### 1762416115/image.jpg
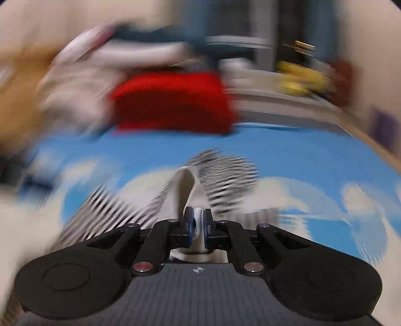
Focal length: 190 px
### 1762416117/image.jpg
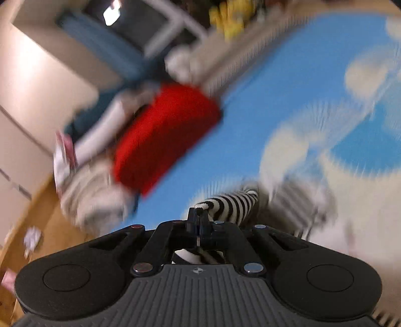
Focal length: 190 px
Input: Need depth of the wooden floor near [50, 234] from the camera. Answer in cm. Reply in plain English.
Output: Seen from the camera, the wooden floor near [50, 234] lies at a depth of 88.8 centimeters.
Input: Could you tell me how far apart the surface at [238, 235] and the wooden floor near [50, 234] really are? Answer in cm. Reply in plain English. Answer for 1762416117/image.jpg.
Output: The 3D distance between the surface at [238, 235] and the wooden floor near [50, 234] comes to 133.5 centimeters.
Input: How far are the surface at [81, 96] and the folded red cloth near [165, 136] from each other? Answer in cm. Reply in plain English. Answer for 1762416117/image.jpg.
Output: The estimated distance from the folded red cloth near [165, 136] to the surface at [81, 96] is 88.1 centimeters.
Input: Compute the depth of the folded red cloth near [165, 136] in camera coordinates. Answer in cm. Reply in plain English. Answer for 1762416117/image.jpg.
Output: The distance from the camera to the folded red cloth near [165, 136] is 73.2 centimeters.
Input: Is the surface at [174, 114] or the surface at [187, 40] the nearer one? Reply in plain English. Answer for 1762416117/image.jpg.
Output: From the camera's viewpoint, the closer of the surface at [174, 114] and the surface at [187, 40] is the surface at [174, 114].
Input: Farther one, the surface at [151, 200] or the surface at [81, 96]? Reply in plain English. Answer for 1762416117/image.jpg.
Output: In terms of distance to the camera, between the surface at [151, 200] and the surface at [81, 96] the larger belongs to the surface at [81, 96].
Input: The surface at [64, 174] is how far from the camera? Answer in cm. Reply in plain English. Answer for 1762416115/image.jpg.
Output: Relative to the camera, the surface at [64, 174] sits at a depth of 49.8 centimeters.
